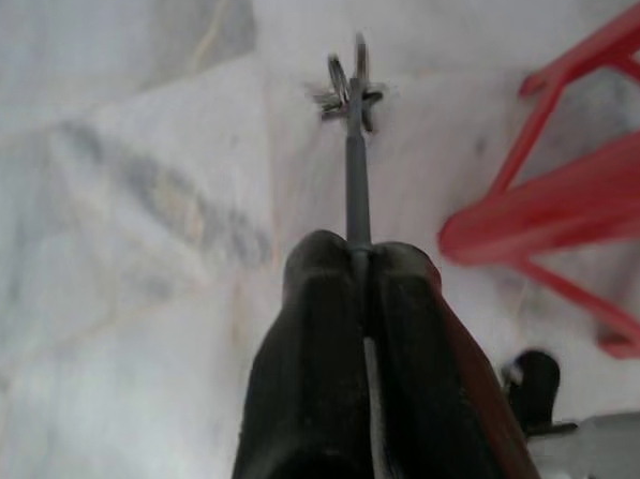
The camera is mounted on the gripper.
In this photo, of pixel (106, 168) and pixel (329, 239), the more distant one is pixel (106, 168).
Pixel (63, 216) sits 26.2 inches from the camera.
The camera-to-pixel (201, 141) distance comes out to 26.9 inches.
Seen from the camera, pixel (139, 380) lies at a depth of 25.2 inches.
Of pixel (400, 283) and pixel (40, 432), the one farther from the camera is pixel (40, 432).
